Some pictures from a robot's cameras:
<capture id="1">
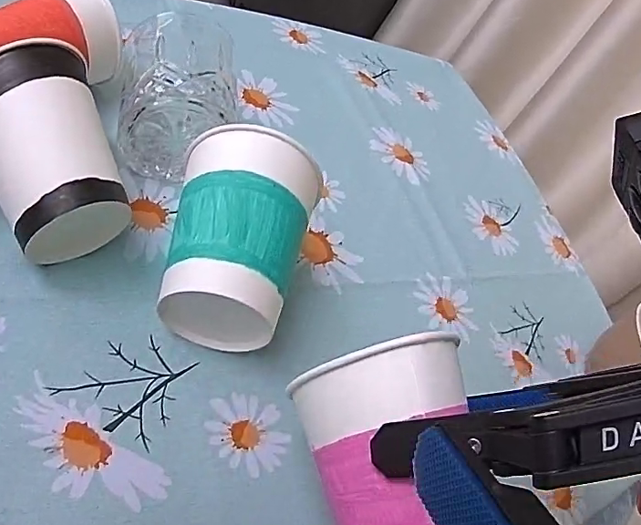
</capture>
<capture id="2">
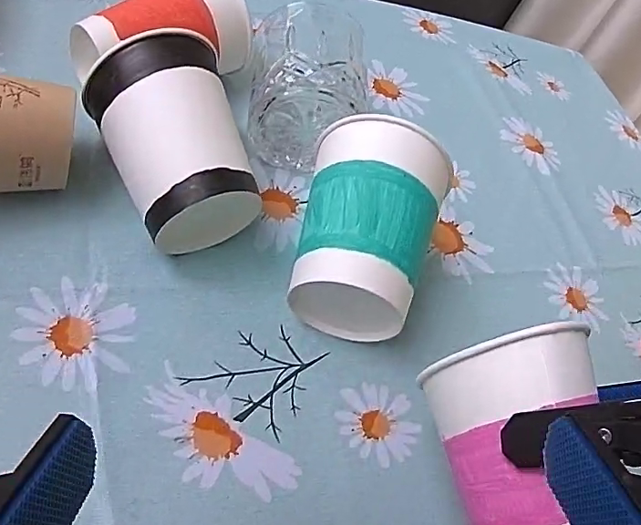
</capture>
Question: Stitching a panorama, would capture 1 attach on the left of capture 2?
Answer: no

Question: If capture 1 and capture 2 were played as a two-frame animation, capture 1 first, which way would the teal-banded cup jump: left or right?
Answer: right

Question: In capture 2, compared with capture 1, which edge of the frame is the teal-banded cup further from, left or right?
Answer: left

